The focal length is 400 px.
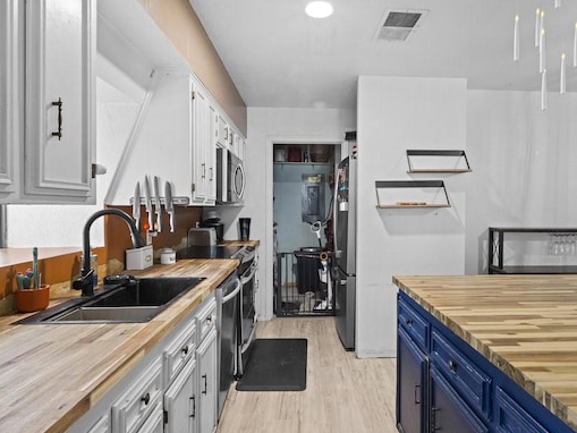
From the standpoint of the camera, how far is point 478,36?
295 centimetres

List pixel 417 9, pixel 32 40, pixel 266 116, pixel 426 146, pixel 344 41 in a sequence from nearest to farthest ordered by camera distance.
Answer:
pixel 32 40
pixel 417 9
pixel 344 41
pixel 426 146
pixel 266 116

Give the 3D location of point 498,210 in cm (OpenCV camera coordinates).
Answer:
(232, -7, 431)

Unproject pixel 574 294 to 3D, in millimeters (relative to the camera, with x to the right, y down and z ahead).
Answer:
(1299, 353, 1741)

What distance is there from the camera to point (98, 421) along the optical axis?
3.26 ft

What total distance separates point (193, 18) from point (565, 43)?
2.79 m

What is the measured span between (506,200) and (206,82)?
11.0 feet

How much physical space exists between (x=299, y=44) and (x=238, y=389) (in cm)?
268

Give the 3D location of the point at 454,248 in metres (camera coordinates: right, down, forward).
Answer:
(1.61, 0.31, 3.80)

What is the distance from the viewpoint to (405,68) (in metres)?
3.58

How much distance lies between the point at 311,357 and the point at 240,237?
1.77 metres

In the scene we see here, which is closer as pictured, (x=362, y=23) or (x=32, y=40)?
(x=32, y=40)

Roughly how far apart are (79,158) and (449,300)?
1488mm

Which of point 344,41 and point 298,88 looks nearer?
point 344,41

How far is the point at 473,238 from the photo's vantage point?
4.32 meters

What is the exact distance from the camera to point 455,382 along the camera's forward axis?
143cm

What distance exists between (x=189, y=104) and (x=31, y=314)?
1.57 m

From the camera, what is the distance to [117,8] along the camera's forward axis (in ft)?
6.09

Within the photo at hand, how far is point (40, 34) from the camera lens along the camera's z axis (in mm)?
1133

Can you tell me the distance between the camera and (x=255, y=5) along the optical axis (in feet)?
8.47

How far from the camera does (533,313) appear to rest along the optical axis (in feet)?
4.68

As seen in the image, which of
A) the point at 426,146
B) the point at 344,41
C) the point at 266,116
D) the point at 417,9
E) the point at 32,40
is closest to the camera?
the point at 32,40

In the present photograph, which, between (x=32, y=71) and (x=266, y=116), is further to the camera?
(x=266, y=116)
